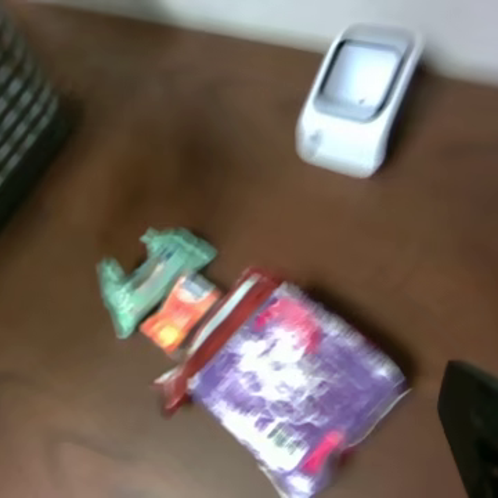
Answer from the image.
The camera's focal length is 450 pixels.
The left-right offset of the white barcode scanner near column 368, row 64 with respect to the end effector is 16.4 centimeters to the right.
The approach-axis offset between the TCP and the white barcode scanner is 40.9 centimeters.
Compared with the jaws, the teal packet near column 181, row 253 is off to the left.
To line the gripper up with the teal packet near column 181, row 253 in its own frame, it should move 2.2 centimeters to the left and 13.2 centimeters down.
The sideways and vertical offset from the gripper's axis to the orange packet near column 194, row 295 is 0.9 centimeters to the left and 16.1 centimeters down.
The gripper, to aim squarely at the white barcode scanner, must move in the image up.
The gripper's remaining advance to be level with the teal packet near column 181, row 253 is 35.6 centimeters.
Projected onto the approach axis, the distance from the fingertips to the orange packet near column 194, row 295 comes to 32.0 centimeters.
